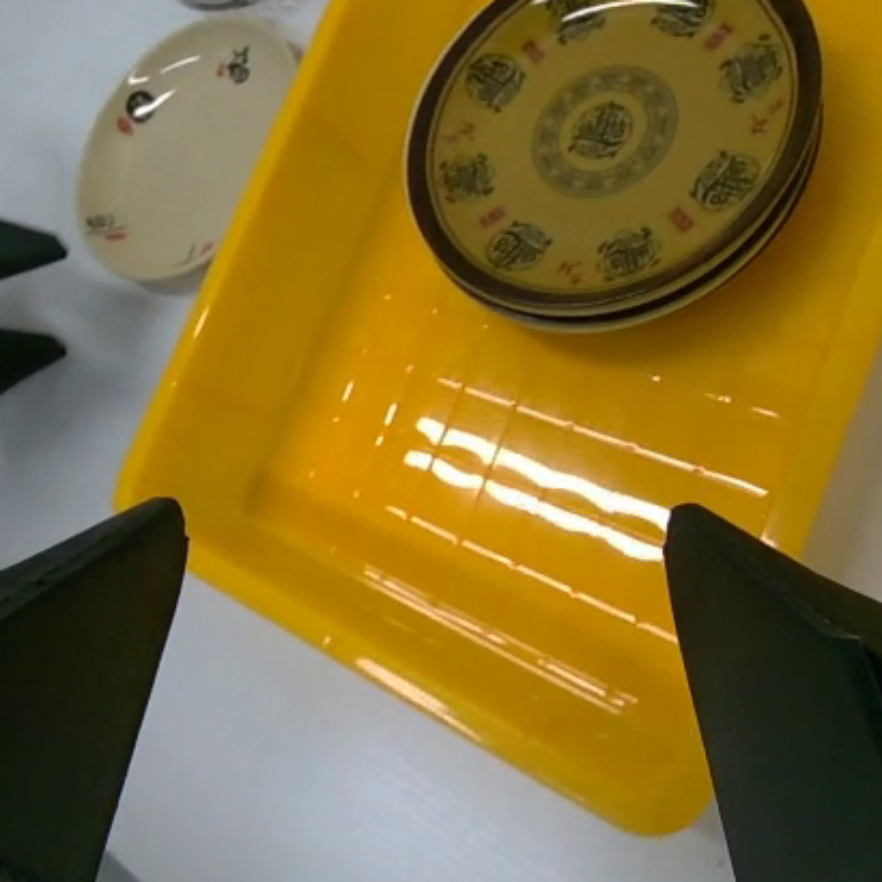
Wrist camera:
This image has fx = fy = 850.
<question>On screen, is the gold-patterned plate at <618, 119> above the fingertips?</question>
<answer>Yes.</answer>
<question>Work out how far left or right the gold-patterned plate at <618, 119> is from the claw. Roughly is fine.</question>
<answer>6 cm to the right, more or less.</answer>
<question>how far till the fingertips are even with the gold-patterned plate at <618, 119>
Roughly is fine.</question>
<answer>The gold-patterned plate at <618, 119>: 20 cm.</answer>
